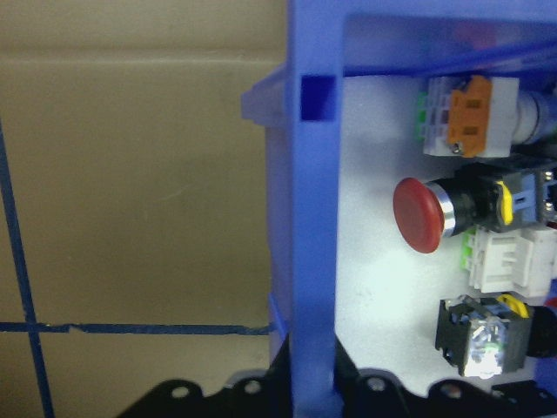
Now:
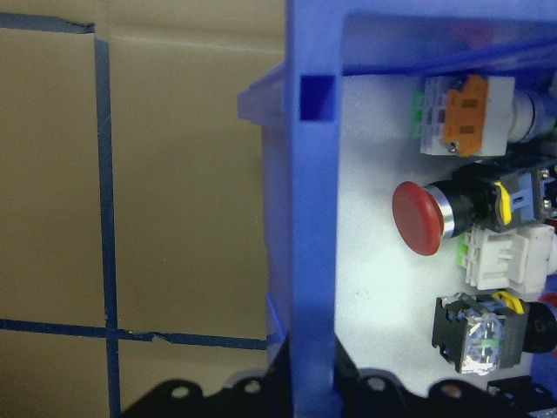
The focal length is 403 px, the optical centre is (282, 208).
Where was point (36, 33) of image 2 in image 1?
out of view
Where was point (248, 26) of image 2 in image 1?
[115, 38]
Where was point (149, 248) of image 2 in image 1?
[54, 247]
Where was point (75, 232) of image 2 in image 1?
out of view
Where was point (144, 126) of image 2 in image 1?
[34, 136]
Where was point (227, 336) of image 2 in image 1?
[136, 324]
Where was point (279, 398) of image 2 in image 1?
on the gripper
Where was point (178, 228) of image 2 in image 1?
[78, 227]
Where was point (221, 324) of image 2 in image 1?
[129, 313]
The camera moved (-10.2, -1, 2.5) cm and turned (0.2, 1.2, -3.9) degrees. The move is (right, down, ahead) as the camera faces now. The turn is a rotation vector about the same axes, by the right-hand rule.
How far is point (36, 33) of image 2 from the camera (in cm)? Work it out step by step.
Same point in image 1: out of view, so can't triangulate
Estimated depth: about 28.1 cm
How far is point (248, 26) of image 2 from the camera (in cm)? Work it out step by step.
Same point in image 1: (115, 38)
Lens distortion: small
With the camera's turn undone = (115, 38) rotated by (-0.2, -1.2, 3.9) degrees = (117, 27)
Shift in x = 117 - 248 = -131 px
Pixels from centre = 117 - 282 = -165 px
Depth = (focal length * move right - pixels from centre * move ahead) / shift = (403 * (-10.2) - (-165) * 2.5) / (-131) = (-4110.6 - (-412.5)) / (-131) = -3698.1 / (-131) = 28.2 cm
